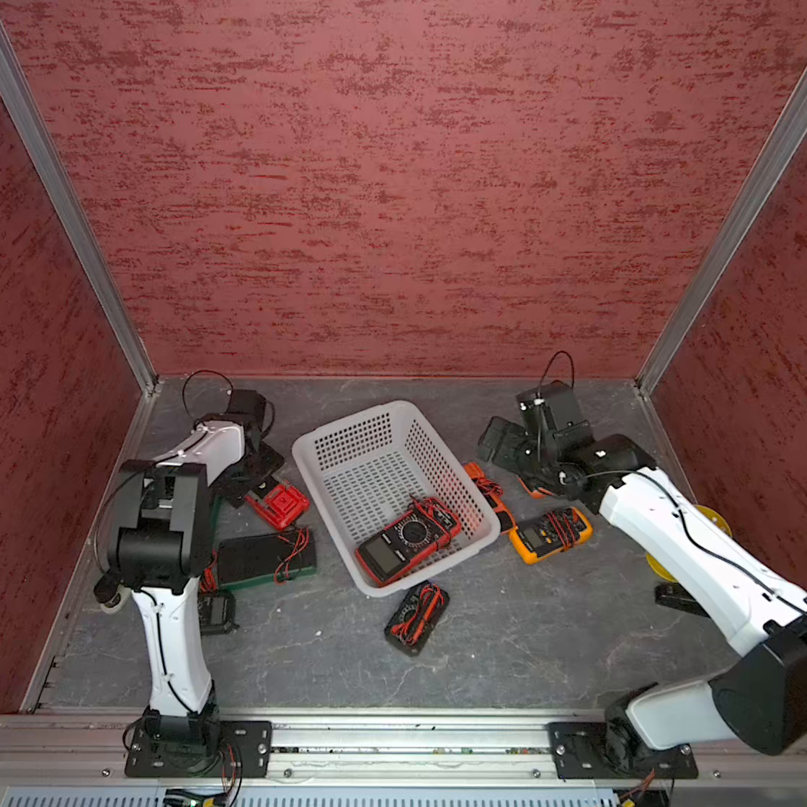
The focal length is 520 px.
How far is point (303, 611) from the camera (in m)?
0.890
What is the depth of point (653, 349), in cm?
120.2
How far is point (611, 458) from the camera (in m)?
0.559
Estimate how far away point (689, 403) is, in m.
1.116
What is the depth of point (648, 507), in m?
0.513
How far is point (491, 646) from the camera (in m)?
0.852
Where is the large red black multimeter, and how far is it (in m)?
(429, 524), 0.937 m
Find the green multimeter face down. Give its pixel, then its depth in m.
(291, 551), 0.910 m
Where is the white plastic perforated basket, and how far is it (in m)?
(400, 463), 1.072 m
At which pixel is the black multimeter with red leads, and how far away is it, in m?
(415, 620), 0.833 m
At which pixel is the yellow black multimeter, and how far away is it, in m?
(535, 539), 0.939 m
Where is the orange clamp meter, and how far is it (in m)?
(492, 490), 0.983 m
